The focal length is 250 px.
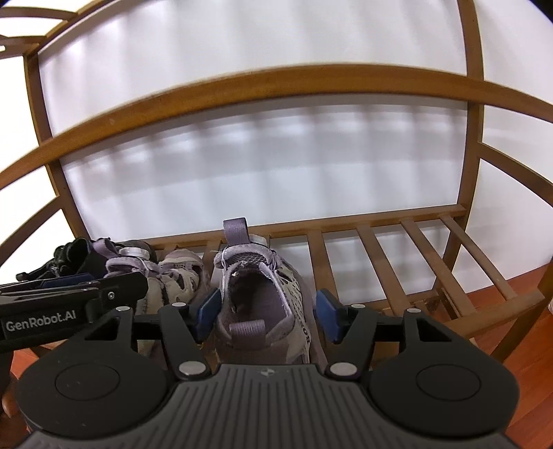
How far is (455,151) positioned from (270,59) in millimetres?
300

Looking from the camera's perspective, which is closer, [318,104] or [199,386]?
[199,386]

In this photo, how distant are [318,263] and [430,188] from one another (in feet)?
0.718

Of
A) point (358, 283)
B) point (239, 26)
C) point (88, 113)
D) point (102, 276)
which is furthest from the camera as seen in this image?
point (358, 283)

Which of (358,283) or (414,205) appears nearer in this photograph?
(414,205)

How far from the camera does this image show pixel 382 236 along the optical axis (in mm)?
386

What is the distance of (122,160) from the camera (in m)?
0.327

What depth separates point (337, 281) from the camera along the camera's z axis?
43.3 centimetres

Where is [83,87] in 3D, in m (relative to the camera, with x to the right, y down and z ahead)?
(-0.276, -0.212, 0.263)

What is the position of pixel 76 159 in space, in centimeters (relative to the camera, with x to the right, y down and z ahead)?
(-31.2, -11.6, 32.1)

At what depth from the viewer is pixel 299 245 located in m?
0.397

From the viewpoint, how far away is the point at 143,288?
15.5 cm

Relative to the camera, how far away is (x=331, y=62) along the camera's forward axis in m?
0.258

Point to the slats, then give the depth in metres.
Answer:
[437, 264], 0.268 metres

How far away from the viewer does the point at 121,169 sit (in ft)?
1.096

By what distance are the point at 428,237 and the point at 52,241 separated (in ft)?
2.463

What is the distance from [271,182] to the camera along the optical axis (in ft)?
1.129

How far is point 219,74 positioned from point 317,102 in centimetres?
12.5
